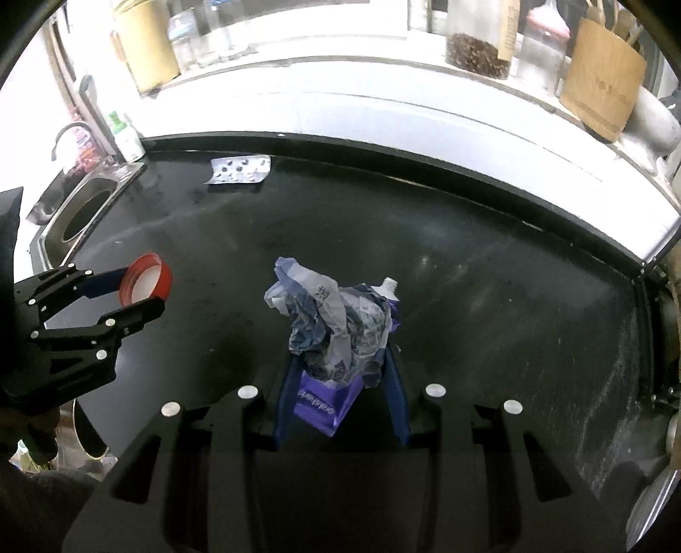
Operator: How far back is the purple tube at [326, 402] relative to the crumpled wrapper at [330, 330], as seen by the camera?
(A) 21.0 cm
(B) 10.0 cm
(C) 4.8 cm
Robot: B
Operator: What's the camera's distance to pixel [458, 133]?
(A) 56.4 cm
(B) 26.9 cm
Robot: B
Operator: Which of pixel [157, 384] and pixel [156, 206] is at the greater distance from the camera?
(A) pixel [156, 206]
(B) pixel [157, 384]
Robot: A
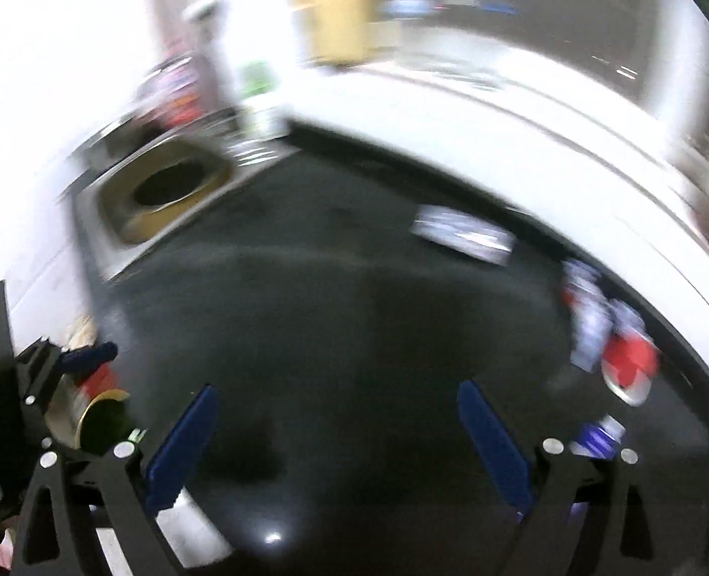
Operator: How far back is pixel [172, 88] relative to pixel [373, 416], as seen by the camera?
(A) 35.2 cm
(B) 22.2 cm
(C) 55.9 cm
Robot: A
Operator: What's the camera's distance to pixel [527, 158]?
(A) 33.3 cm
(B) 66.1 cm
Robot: A
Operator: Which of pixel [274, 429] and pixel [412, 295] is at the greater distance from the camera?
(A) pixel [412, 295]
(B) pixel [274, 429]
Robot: A
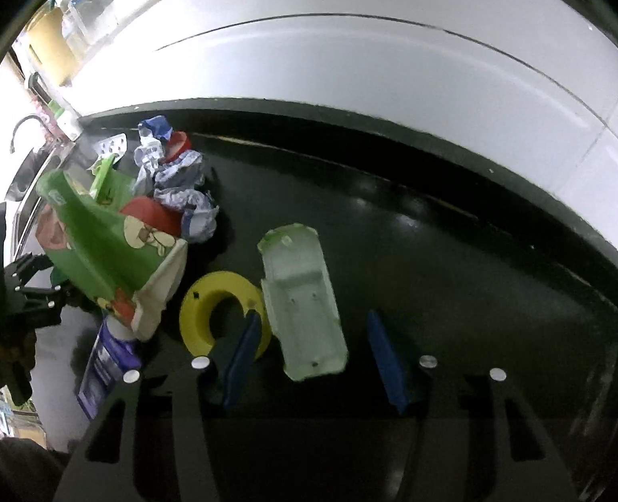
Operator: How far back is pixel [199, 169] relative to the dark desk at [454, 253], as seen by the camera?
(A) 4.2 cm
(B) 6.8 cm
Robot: A
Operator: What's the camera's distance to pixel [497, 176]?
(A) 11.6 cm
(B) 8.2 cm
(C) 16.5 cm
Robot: A
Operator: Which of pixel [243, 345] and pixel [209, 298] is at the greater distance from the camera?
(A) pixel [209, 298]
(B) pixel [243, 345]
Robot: A
